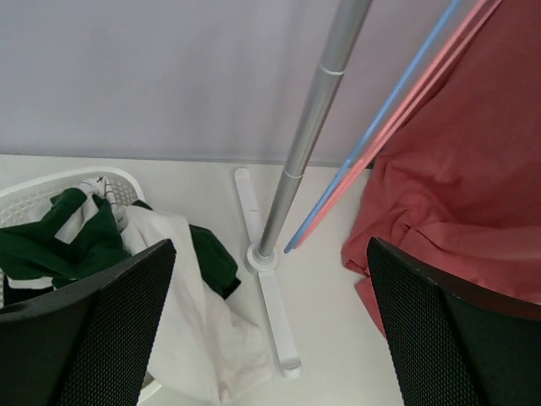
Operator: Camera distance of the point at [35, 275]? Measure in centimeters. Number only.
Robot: 34.1
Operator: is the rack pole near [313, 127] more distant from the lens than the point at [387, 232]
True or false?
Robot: False
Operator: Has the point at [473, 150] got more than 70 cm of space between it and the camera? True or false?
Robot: False
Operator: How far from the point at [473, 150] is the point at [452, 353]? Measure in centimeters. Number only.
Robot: 55.4
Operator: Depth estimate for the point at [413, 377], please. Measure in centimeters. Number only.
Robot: 10.5
